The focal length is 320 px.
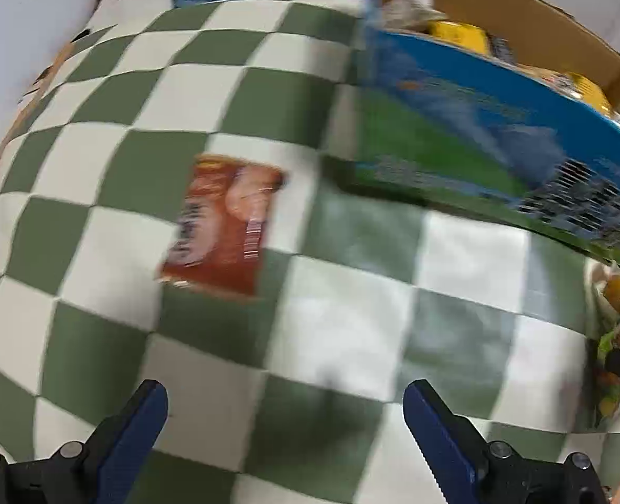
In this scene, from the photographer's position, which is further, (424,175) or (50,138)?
(50,138)

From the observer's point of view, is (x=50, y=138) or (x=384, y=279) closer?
(x=384, y=279)

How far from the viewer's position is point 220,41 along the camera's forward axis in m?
0.245

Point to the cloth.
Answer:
(155, 156)

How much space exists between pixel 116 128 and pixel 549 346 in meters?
0.357

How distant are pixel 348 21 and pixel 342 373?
325 millimetres

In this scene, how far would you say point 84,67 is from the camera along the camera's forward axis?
0.815 feet

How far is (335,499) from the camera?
0.148 m

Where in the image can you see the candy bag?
(614,349)

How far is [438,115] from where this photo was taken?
0.130 metres

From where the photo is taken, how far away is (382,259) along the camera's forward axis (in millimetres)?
186

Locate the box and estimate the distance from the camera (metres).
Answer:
[491,145], 0.137 metres

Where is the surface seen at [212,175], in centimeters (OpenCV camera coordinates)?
(-6.3, -5.2, 20.4)

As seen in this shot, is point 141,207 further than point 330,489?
Yes

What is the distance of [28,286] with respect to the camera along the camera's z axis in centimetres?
17.4

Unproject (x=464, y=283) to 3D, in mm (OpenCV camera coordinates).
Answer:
(93, 16, 178)

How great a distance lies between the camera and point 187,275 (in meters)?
0.188

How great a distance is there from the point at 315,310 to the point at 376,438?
0.082 m

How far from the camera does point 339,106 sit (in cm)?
22.7

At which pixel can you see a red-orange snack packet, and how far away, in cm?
(225,221), 19.6 cm

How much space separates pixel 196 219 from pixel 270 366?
0.102 meters
